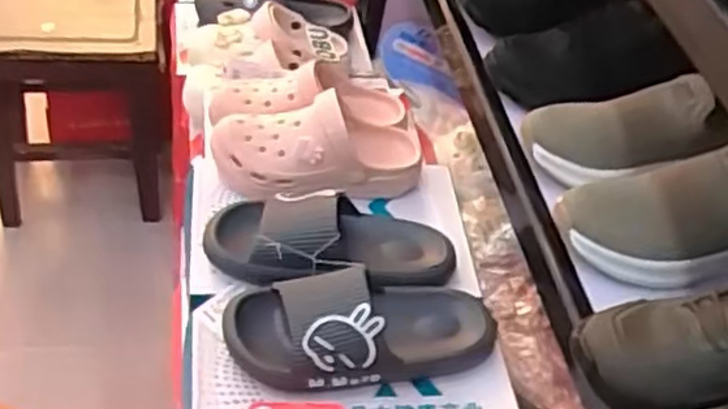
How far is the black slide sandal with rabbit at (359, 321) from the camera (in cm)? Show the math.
Endpoints: (224, 342), (490, 311)
Actual size ≈ 25.8 cm
Size in pixels = sqrt((490 - 224)^2 + (342 - 311)^2) = 268 px
Focal length ≈ 800 px
Depth = focal length * actual size / size in pixels = 800 * 25.8 / 268 = 77.0 cm
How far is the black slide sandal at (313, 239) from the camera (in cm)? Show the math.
Endpoints: (203, 239), (452, 242)
Actual size ≈ 25.9 cm
Size in pixels = sqrt((452 - 203)^2 + (242 - 239)^2) = 249 px
Depth = focal length * actual size / size in pixels = 800 * 25.9 / 249 = 83.2 cm
